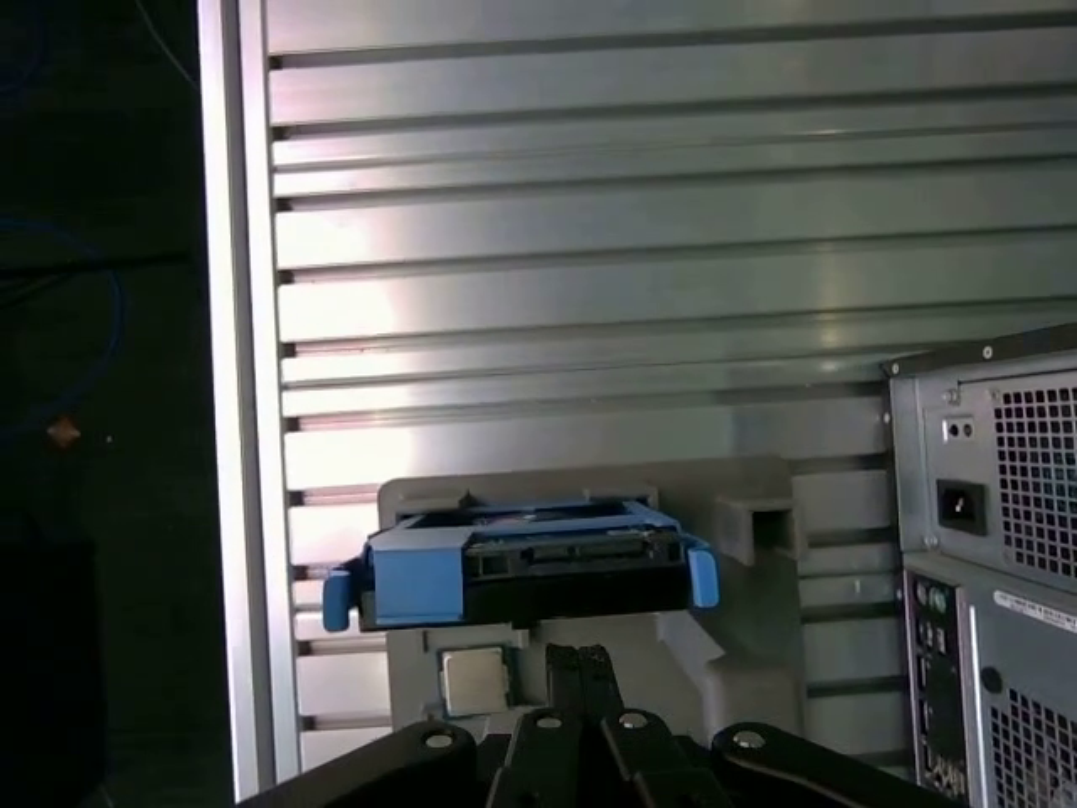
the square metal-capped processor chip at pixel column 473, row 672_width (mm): 33
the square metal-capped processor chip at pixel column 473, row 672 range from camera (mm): 331
